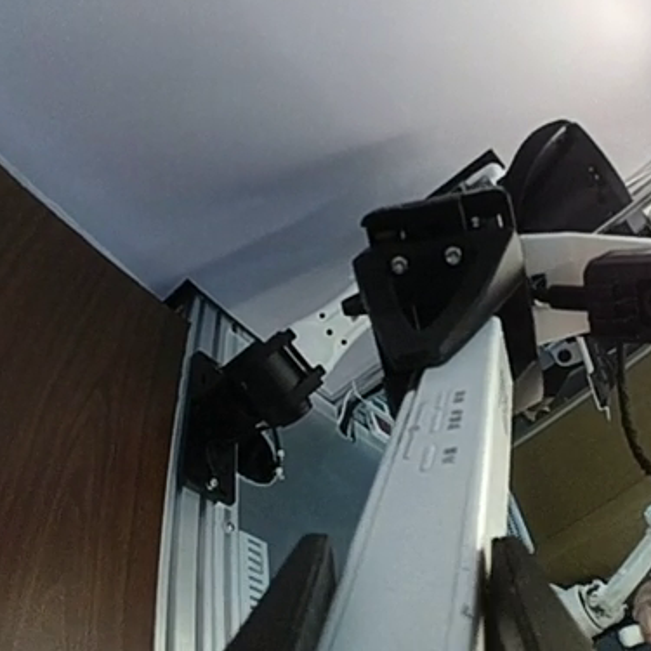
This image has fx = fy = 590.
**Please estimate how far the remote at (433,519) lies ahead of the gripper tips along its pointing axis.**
7 millimetres.

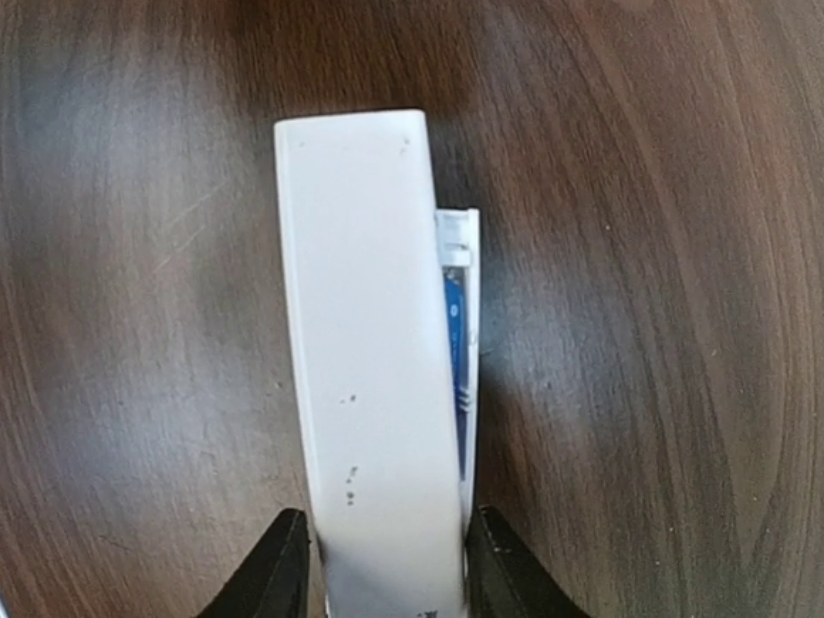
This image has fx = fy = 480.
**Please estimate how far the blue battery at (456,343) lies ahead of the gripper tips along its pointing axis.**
15 millimetres.

